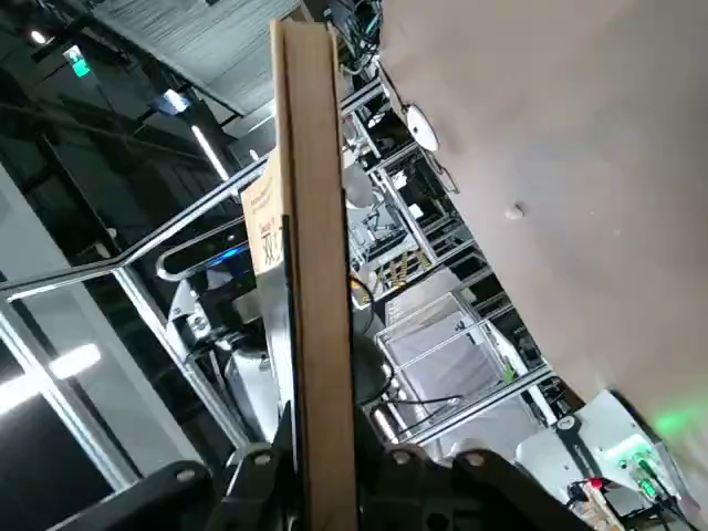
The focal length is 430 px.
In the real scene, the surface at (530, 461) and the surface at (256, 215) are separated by 88.1 centimetres, point to point.
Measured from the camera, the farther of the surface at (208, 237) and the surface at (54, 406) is the surface at (54, 406).
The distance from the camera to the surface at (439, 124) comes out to 101.3 centimetres.
